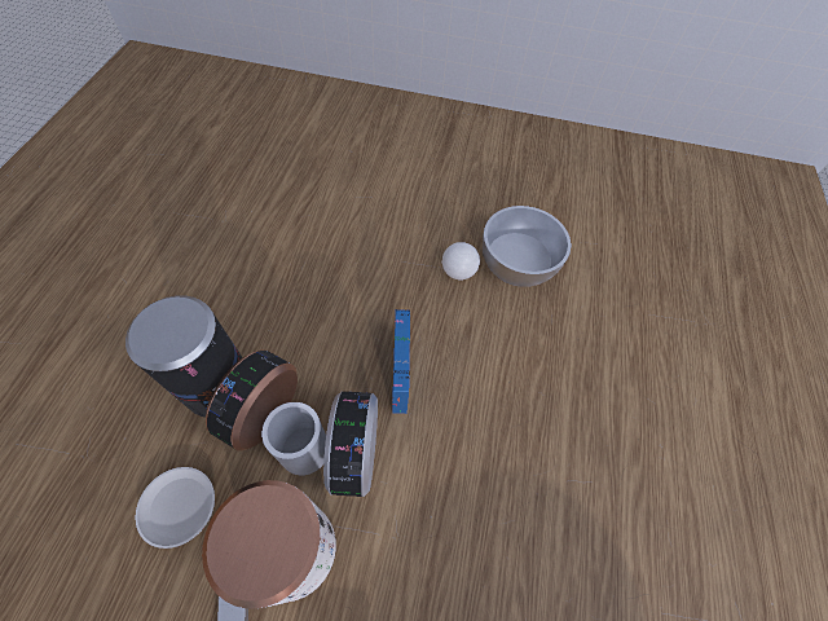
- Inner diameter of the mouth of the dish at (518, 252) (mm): 92
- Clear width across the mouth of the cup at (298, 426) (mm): 38
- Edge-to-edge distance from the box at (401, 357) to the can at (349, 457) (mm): 14
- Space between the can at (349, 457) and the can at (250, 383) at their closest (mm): 47
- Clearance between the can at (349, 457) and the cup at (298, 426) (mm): 8
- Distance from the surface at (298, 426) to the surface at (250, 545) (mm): 143
